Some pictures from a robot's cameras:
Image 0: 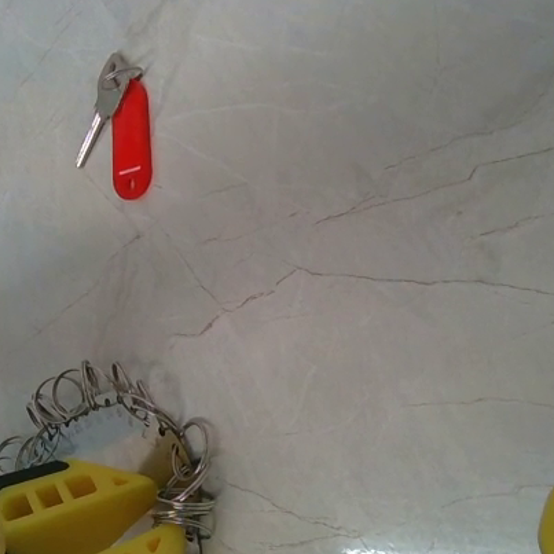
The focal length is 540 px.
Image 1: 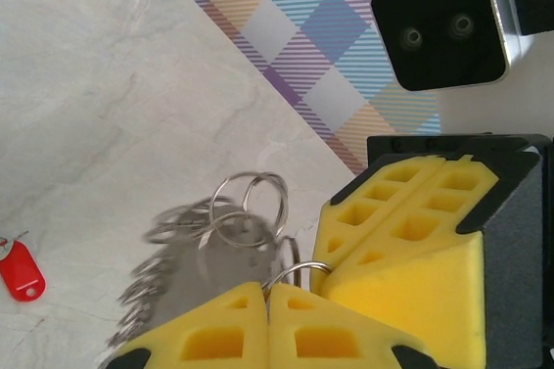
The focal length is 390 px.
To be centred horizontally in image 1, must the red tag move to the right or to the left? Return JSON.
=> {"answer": "right"}
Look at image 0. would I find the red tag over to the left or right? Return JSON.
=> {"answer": "left"}
